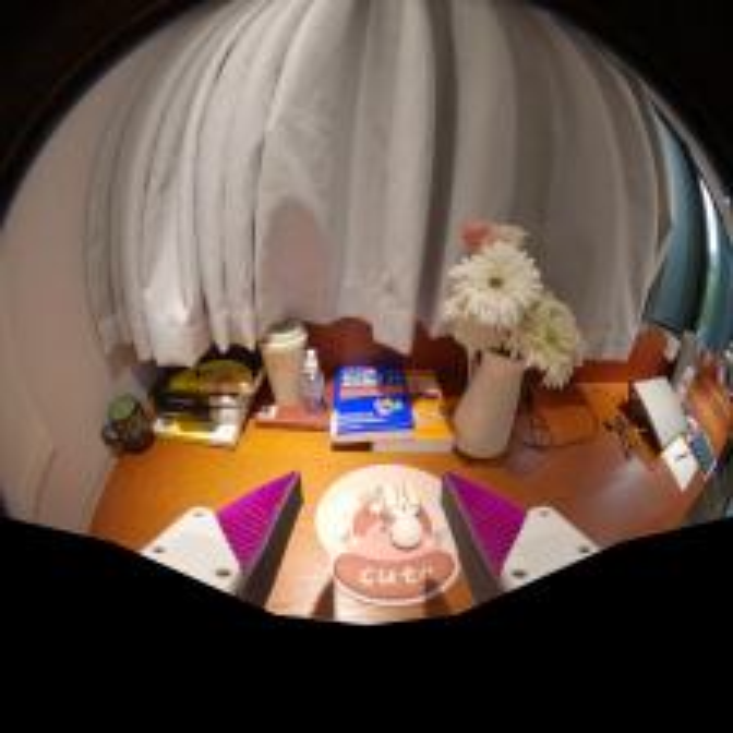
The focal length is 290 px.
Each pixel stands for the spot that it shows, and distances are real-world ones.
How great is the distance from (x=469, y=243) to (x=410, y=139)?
17.8 cm

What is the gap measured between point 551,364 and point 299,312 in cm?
44.8

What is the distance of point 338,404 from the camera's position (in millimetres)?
581

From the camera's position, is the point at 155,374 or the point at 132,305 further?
the point at 155,374

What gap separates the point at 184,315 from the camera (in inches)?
14.60

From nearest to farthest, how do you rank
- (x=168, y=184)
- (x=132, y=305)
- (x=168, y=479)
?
(x=168, y=184), (x=132, y=305), (x=168, y=479)

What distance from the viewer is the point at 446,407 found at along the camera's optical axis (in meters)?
0.65

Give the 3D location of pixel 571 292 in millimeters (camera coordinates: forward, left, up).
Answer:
(470, -426, 152)

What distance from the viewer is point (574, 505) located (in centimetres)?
39.9

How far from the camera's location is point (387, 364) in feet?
2.23

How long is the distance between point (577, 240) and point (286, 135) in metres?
0.56

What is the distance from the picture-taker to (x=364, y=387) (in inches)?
24.23

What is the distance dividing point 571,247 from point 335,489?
2.154 feet

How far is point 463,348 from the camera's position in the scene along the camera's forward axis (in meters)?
0.69

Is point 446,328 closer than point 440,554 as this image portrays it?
No

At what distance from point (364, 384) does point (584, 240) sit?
577 millimetres

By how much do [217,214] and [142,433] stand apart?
0.47m

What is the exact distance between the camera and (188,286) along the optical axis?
0.36 metres

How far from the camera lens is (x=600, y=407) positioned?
640 millimetres

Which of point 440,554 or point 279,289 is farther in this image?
point 279,289

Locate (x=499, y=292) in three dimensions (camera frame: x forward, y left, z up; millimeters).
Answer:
(319, -163, 90)

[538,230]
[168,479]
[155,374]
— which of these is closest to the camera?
[168,479]

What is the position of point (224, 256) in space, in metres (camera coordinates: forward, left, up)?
(0.378, 0.219, 0.167)
